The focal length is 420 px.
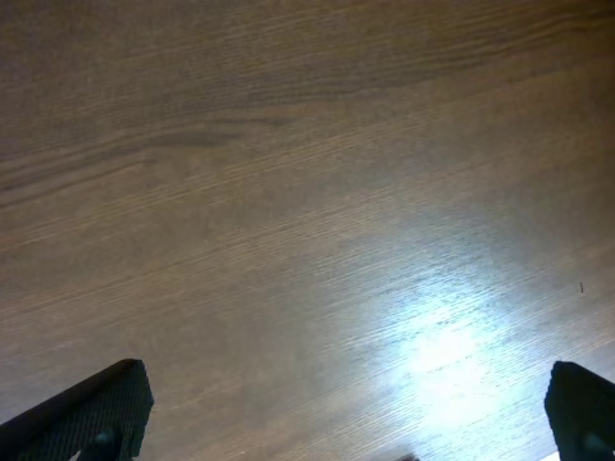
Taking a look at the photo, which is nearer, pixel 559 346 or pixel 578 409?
pixel 578 409

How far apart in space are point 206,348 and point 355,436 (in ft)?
0.490

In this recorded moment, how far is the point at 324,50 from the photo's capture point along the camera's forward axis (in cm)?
30.5

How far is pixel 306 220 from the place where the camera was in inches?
12.67

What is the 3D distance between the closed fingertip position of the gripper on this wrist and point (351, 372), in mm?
267

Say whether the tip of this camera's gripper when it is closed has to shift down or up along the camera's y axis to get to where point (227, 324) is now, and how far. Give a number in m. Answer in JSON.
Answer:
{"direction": "down", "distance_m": 0.038}

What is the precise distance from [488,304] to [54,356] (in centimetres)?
34.4

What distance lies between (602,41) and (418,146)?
192 millimetres

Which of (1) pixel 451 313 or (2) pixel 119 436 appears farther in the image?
(1) pixel 451 313

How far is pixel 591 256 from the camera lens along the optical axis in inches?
14.31

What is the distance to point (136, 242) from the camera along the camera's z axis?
307 mm

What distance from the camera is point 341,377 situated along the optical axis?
345 mm

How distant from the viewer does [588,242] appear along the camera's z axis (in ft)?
1.184

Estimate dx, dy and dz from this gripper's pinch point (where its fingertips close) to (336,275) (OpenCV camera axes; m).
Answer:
(0.016, 0.002, 0.237)

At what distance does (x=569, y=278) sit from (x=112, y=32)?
41.8 centimetres

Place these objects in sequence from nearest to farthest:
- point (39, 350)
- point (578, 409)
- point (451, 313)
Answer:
point (578, 409)
point (39, 350)
point (451, 313)

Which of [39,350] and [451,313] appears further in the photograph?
[451,313]

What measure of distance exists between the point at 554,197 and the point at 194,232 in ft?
0.998

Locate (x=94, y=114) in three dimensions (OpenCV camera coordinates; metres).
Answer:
(-0.143, -0.078, 0.291)

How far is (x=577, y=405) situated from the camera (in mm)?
78

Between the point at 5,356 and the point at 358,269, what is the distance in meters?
0.258

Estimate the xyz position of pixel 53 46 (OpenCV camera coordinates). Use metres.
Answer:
(-0.164, -0.119, 0.282)

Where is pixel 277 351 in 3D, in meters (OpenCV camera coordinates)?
(-0.023, 0.096, 0.334)

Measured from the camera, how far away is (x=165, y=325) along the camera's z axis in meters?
0.319

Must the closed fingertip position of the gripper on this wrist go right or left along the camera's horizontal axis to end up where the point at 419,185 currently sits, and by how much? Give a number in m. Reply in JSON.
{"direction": "right", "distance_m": 0.083}

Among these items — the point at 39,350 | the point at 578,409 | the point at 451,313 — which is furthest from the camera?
the point at 451,313

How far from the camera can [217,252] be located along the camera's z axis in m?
0.316
